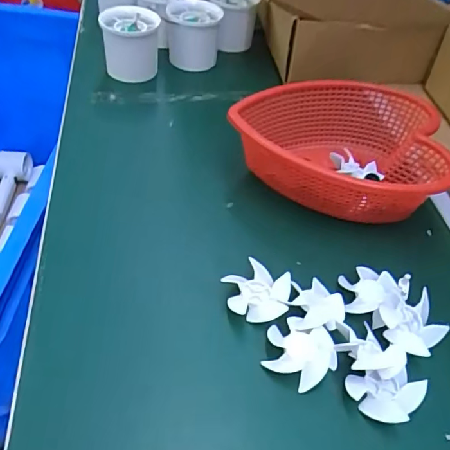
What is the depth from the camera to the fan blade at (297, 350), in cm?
26.9
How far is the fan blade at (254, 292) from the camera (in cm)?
29.4
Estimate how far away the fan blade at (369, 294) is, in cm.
29.4
